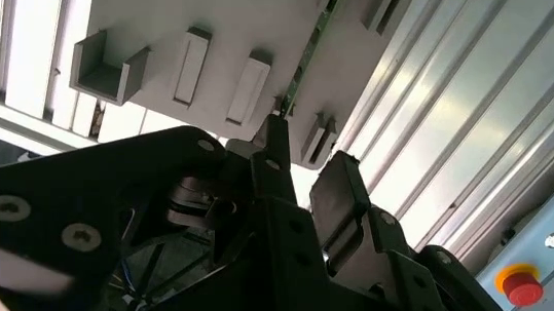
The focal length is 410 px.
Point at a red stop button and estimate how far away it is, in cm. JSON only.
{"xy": [523, 292], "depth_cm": 33.8}
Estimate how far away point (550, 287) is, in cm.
36.4
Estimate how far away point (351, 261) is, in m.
0.121
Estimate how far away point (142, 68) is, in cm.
30.0
